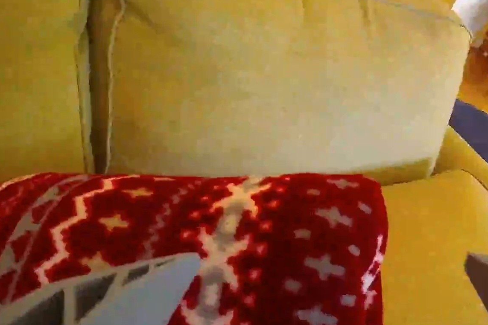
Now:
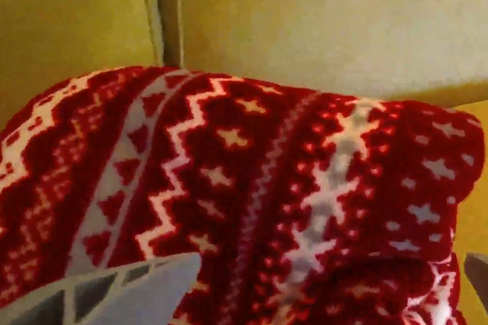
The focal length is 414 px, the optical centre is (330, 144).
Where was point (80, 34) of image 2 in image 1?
[10, 115]
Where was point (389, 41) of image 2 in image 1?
[310, 131]
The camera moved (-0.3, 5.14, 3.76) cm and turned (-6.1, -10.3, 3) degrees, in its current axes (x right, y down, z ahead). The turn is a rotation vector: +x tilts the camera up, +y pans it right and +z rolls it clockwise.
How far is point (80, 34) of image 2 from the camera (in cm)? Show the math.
In image 1: (10, 115)
Lens distortion: too large to triangulate
Depth ≈ 38.0 cm
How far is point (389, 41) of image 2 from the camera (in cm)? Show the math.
In image 1: (310, 131)
Lens distortion: small
Corrected for the turn = (310, 131) rotated by (6.1, 10.3, -3) degrees = (383, 85)
Parallax in y = 85 − 41 = 44 px
Pixels from centre = 85 − 144 = -59 px
Depth = (focal length × move down − pixels from centre × move ahead) / parallax = (414 × 5.14 − (-59) × 3.76) / 44 = (2127.96 − (-221.84)) / 44 = 2349.8 / 44 = 53.4 cm
